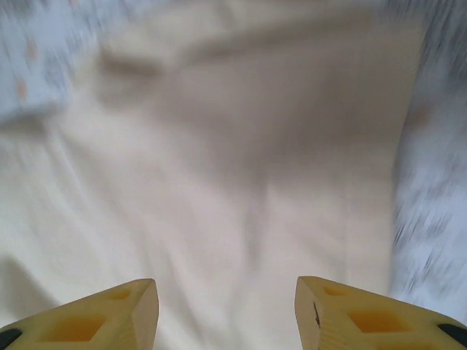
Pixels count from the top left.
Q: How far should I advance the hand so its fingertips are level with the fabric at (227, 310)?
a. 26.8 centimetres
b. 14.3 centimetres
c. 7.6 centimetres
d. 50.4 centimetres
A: c.
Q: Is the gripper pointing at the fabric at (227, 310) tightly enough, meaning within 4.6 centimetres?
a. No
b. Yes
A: a.
